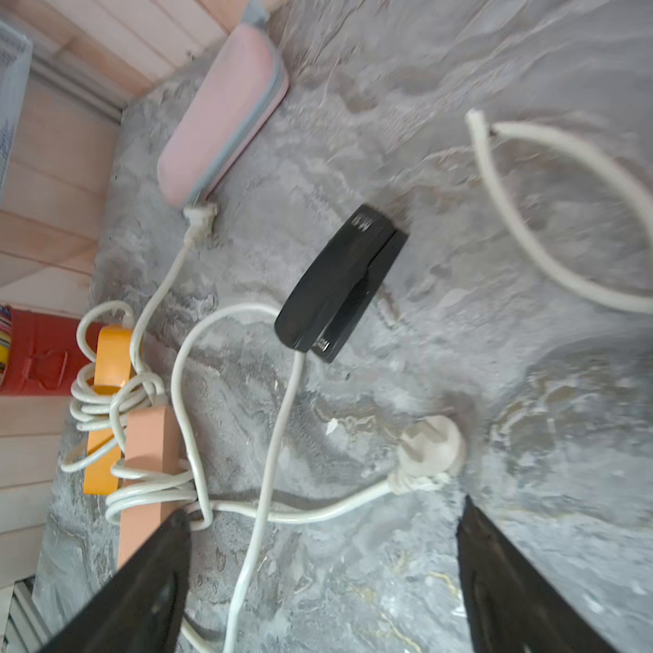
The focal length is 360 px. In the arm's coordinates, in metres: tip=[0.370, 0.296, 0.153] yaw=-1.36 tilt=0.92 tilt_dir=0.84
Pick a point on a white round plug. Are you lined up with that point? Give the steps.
White round plug: pixel (431, 446)
Going straight down, the gripper lands at: (479, 471)
Offset right in the picture ~ -0.021 m
Offset up in the picture ~ 0.013 m
Picture right, in the arm's axes = (cos(yaw), sin(yaw)) = (cos(-1.36), sin(-1.36)) = (0.209, -0.978)
Picture up, in the arm's axes = (-sin(yaw), cos(yaw)) = (0.978, 0.209)
Move = offset right * picture right + offset up * picture up = -0.021 * (0.209, -0.978) + 0.013 * (0.978, 0.209) = (0.008, 0.023) m
Target = tip + move = (0.370, 0.296) + (0.008, 0.023) = (0.378, 0.319) m
Length of the move = sqrt(0.008**2 + 0.023**2) = 0.024 m
Lined up (within 0.02 m)? 0.024 >= 0.02, so no
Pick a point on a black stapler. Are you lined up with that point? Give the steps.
Black stapler: pixel (343, 282)
Going straight down, the gripper lands at: (479, 471)
Offset right in the picture ~ -0.062 m
Offset up in the picture ~ 0.103 m
Picture right, in the arm's axes = (cos(yaw), sin(yaw)) = (cos(-1.36), sin(-1.36)) = (0.209, -0.978)
Picture up, in the arm's axes = (-sin(yaw), cos(yaw)) = (0.978, 0.209)
Move = offset right * picture right + offset up * picture up = -0.062 * (0.209, -0.978) + 0.103 * (0.978, 0.209) = (0.088, 0.082) m
Target = tip + move = (0.370, 0.296) + (0.088, 0.082) = (0.458, 0.378) m
Length of the move = sqrt(0.088**2 + 0.082**2) = 0.120 m
Lined up (within 0.02 m)? 0.120 >= 0.02, so no
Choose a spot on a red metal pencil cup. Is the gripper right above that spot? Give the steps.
Red metal pencil cup: pixel (39, 355)
Going straight down, the gripper lands at: (479, 471)
Offset right in the picture ~ -0.418 m
Offset up in the picture ~ 0.082 m
Picture right, in the arm's axes = (cos(yaw), sin(yaw)) = (cos(-1.36), sin(-1.36)) = (0.209, -0.978)
Picture up, in the arm's axes = (-sin(yaw), cos(yaw)) = (0.978, 0.209)
Move = offset right * picture right + offset up * picture up = -0.418 * (0.209, -0.978) + 0.082 * (0.978, 0.209) = (-0.007, 0.426) m
Target = tip + move = (0.370, 0.296) + (-0.007, 0.426) = (0.363, 0.722) m
Length of the move = sqrt((-0.007)**2 + 0.426**2) = 0.426 m
Lined up (within 0.02 m)? 0.426 >= 0.02, so no
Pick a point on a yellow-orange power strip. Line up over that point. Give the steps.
Yellow-orange power strip: pixel (113, 345)
Going straight down, the gripper lands at: (479, 471)
Offset right in the picture ~ -0.309 m
Offset up in the picture ~ 0.086 m
Picture right, in the arm's axes = (cos(yaw), sin(yaw)) = (cos(-1.36), sin(-1.36)) = (0.209, -0.978)
Picture up, in the arm's axes = (-sin(yaw), cos(yaw)) = (0.978, 0.209)
Move = offset right * picture right + offset up * picture up = -0.309 * (0.209, -0.978) + 0.086 * (0.978, 0.209) = (0.020, 0.320) m
Target = tip + move = (0.370, 0.296) + (0.020, 0.320) = (0.390, 0.616) m
Length of the move = sqrt(0.020**2 + 0.320**2) = 0.321 m
Lined up to begin with (within 0.02 m)? 0.321 >= 0.02, so no
